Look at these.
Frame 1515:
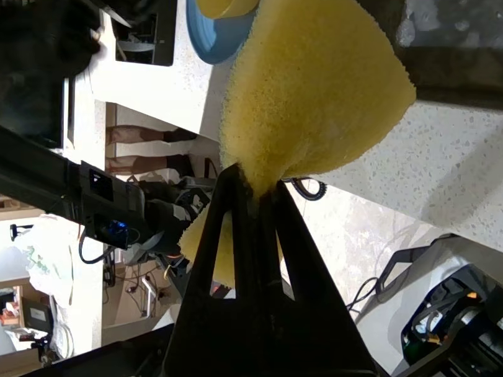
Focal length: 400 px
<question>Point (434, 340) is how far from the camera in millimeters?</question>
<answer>roughly 1028 mm</answer>
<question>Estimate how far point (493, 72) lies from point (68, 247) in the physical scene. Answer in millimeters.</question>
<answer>roughly 1397 mm</answer>
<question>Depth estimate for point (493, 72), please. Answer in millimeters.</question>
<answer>roughly 498 mm</answer>
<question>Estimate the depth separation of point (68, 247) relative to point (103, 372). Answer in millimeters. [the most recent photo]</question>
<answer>roughly 1148 mm</answer>
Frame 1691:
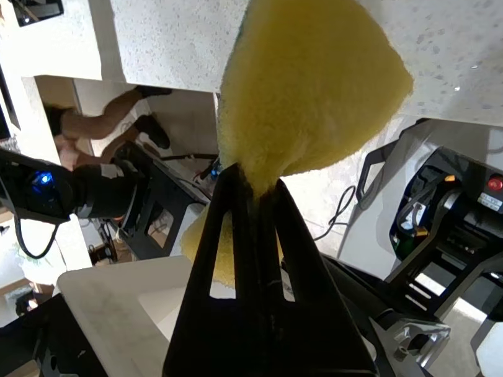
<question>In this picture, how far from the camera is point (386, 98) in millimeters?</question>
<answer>roughly 138 mm</answer>
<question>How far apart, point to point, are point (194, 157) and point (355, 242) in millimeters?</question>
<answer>roughly 1292 mm</answer>
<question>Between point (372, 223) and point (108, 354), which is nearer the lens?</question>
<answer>point (108, 354)</answer>
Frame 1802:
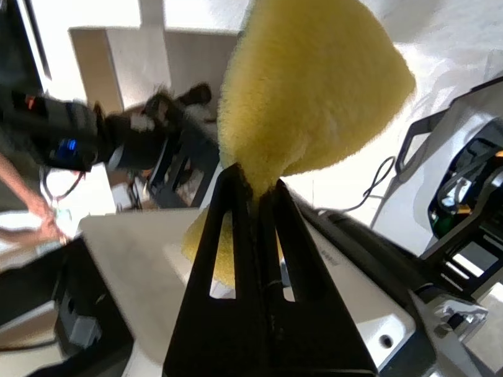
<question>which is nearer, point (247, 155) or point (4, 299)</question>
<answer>point (247, 155)</answer>
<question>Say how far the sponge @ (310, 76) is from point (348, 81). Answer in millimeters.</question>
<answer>roughly 13 mm</answer>
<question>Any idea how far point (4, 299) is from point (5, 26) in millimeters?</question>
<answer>roughly 1189 mm</answer>
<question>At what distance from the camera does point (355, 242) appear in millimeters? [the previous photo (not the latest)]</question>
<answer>roughly 1151 mm</answer>
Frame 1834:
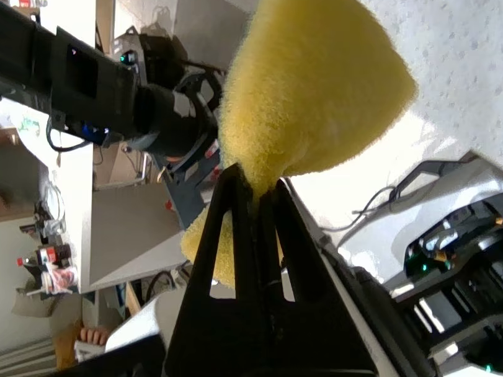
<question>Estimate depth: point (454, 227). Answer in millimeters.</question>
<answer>roughly 938 mm</answer>
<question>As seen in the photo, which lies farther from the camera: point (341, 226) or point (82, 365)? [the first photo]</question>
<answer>point (341, 226)</answer>
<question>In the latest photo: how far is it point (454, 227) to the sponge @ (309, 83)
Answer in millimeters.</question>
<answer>roughly 937 mm</answer>
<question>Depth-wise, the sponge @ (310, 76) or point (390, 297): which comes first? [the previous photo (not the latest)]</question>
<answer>the sponge @ (310, 76)</answer>
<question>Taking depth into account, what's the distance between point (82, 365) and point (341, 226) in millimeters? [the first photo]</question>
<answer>roughly 1326 mm</answer>
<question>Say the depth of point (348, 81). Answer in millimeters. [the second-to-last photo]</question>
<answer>roughly 120 mm</answer>
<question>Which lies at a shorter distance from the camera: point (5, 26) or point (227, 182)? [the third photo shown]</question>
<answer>point (227, 182)</answer>
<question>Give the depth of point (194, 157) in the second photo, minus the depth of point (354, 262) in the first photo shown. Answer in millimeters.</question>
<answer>757 mm</answer>
